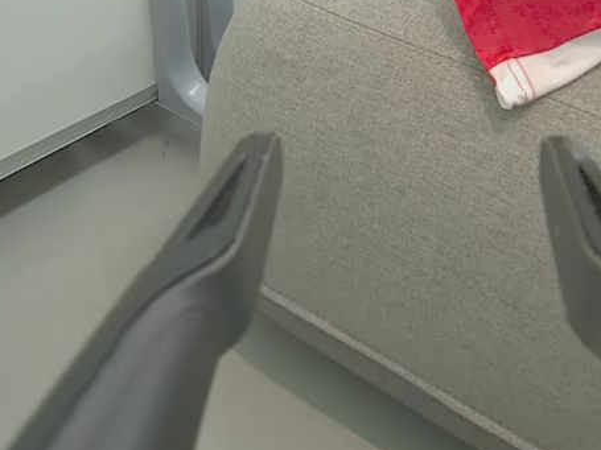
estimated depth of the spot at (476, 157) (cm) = 32
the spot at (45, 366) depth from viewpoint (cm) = 56
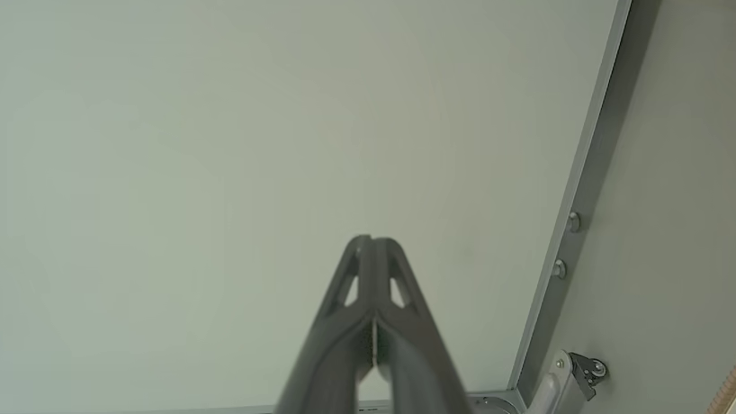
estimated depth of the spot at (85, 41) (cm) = 56
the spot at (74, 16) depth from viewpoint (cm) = 54
